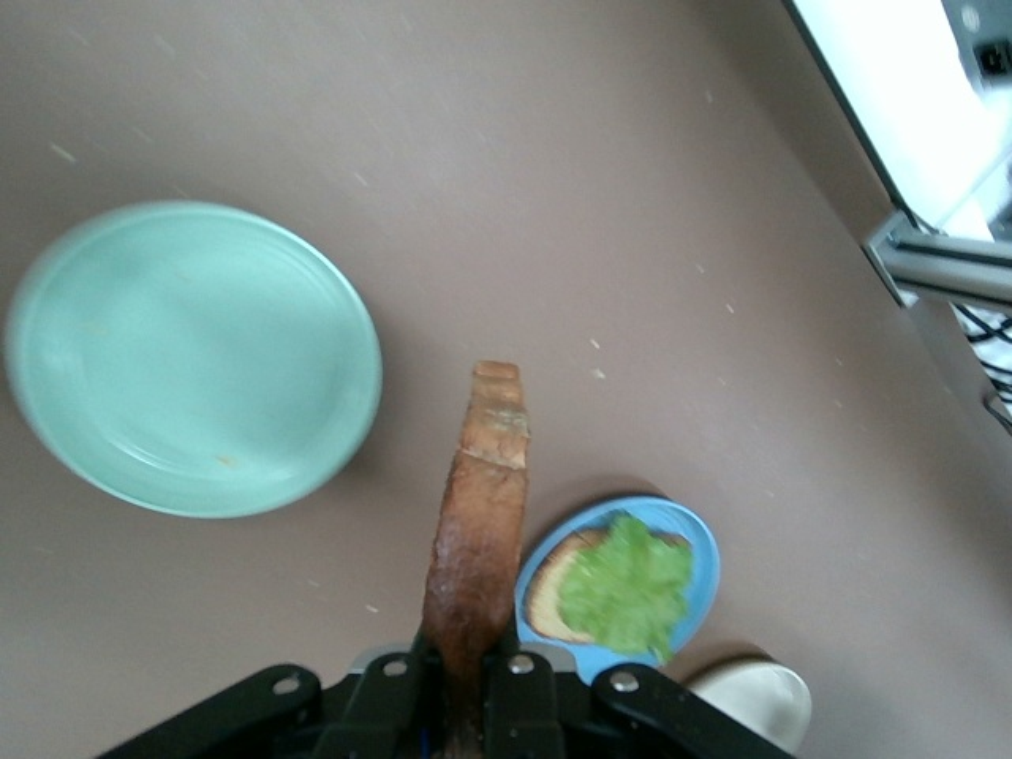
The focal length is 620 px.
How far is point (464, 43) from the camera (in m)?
0.371
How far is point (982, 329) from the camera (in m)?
0.586
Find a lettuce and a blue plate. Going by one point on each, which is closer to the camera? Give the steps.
Lettuce: pixel (620, 593), depth ≈ 51.6 cm
Blue plate: pixel (195, 354), depth ≈ 38.3 cm
Comparison: 38.3 < 51.6
Closer: blue plate
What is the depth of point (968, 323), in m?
0.582
